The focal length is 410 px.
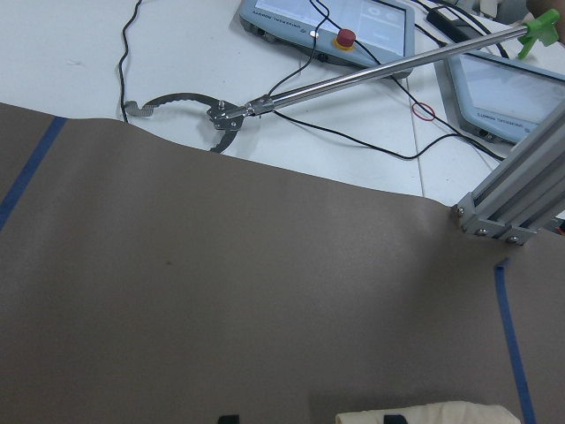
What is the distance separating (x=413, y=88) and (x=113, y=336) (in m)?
0.62

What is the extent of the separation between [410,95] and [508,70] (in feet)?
0.75

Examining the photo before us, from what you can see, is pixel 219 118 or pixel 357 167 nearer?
pixel 219 118

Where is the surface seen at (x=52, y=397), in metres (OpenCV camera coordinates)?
(-0.132, 0.105, 0.235)

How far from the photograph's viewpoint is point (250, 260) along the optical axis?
315 millimetres

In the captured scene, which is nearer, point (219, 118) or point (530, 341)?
point (530, 341)

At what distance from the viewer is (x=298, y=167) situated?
534 mm

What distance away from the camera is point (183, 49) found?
0.61 m

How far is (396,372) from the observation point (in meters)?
0.29

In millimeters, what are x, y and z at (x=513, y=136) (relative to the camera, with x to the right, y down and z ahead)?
(355, -120, 631)

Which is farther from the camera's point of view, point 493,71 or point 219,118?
point 493,71

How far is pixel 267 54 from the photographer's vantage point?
65.6cm

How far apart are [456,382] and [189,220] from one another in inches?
9.22

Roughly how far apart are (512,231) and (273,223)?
219 mm

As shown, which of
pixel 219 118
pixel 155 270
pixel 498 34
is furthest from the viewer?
pixel 498 34

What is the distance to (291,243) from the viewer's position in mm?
333

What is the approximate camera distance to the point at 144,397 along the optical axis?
9.70 inches

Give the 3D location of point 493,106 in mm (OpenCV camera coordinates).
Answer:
(347, -178, 675)

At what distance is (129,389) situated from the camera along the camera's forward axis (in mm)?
247

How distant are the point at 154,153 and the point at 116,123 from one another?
1.72 inches

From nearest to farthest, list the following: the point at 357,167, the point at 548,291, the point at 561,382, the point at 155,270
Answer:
the point at 155,270 < the point at 561,382 < the point at 548,291 < the point at 357,167

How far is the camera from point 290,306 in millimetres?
302

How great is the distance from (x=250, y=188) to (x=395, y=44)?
19.39 inches
